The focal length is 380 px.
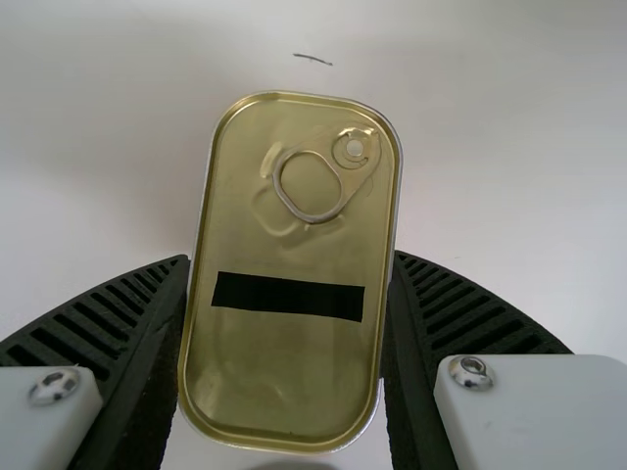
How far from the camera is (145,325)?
0.091 metres

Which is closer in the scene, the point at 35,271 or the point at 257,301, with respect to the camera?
the point at 257,301

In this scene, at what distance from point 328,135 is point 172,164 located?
117 mm

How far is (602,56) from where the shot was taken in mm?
258

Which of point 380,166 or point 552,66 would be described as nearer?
point 380,166

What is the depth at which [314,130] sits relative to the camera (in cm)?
11.8

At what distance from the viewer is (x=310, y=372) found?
11.0cm

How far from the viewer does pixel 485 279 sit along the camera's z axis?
0.251m

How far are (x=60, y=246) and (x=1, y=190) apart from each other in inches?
1.47

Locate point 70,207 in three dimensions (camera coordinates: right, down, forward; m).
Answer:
(-0.124, -0.011, 0.193)

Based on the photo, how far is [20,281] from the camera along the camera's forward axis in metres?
0.190

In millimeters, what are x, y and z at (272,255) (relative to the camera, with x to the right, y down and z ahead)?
(-12, 8, 114)

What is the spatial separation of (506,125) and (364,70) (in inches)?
4.00

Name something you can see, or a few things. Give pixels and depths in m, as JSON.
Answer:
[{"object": "tin", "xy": [284, 371], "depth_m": 0.110}]

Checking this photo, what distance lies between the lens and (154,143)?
20.0 cm

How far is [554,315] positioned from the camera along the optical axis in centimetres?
26.5

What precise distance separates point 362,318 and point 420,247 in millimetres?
137

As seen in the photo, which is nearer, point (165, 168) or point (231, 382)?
point (231, 382)
